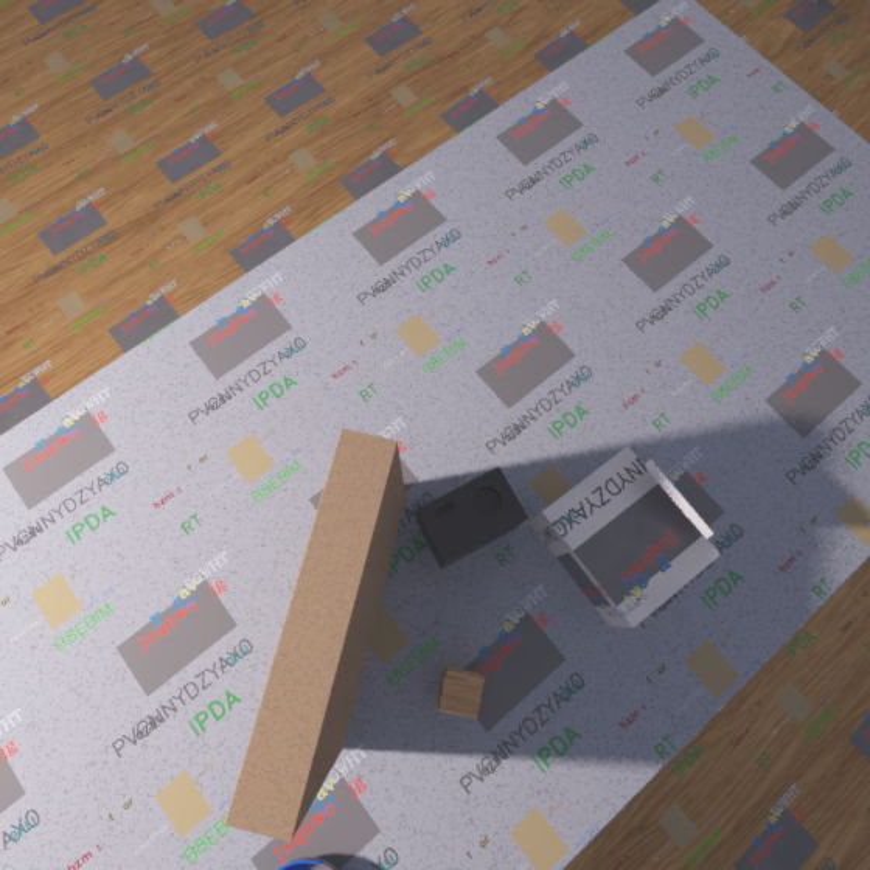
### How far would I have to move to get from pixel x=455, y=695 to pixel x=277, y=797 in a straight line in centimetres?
17 cm

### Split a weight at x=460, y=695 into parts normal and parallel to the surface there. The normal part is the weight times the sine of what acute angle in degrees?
90°

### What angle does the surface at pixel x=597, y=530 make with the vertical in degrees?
90°

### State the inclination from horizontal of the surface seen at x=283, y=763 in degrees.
0°

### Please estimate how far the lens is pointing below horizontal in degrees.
74°

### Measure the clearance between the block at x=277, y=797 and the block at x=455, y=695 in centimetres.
6 cm

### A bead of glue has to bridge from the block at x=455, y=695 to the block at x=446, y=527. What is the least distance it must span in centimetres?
7 cm

